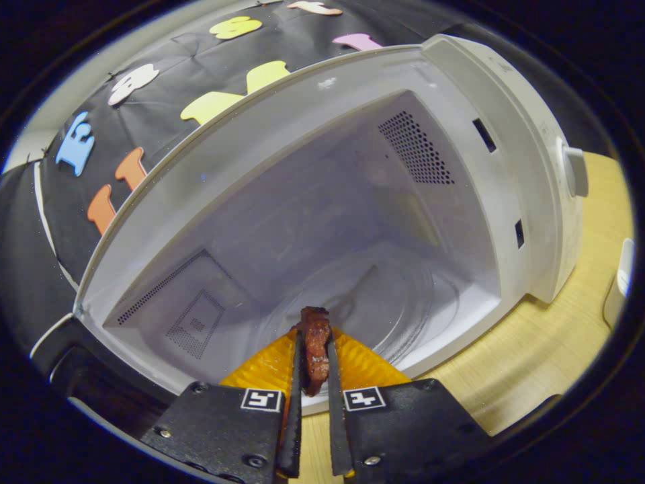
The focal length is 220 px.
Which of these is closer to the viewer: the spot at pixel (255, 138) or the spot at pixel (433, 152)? The spot at pixel (255, 138).
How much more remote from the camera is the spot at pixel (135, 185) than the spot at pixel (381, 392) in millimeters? 371 mm.
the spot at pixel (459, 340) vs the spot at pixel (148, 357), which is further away The spot at pixel (459, 340).
